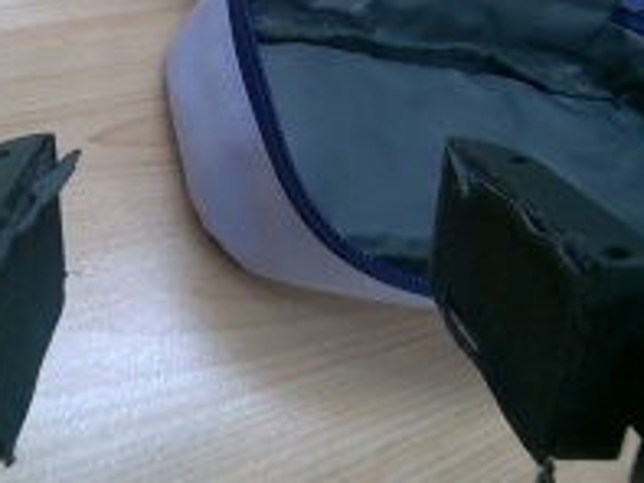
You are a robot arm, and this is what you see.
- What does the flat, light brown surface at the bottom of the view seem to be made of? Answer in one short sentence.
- It seems to be made of wood, or something with a wood-grain finish.
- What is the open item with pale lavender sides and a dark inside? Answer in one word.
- Pouch
- How far does the spot at pixel (187, 419) lie from the point of view of this shot? A rough figure will do. Say it as you would aloud.
- Seven inches.
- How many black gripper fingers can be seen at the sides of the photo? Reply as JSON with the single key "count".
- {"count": 2}
